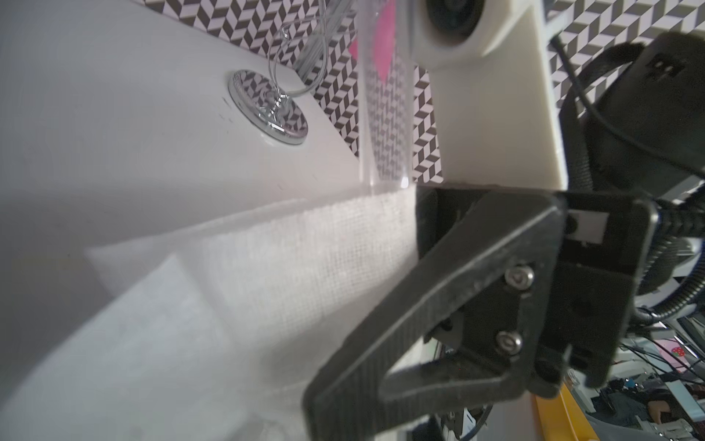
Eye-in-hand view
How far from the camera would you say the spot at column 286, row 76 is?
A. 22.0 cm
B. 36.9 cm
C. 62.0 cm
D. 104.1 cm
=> C.
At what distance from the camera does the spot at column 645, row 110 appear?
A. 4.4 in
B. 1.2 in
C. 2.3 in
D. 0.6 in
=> A.
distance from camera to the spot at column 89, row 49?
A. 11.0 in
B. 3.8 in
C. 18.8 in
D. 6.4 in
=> A.
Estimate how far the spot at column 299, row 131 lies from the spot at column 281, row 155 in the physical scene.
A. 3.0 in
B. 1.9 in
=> A.
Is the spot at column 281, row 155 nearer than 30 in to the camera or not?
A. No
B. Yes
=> B.
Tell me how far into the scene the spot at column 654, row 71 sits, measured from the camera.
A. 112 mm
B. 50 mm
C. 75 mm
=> A.
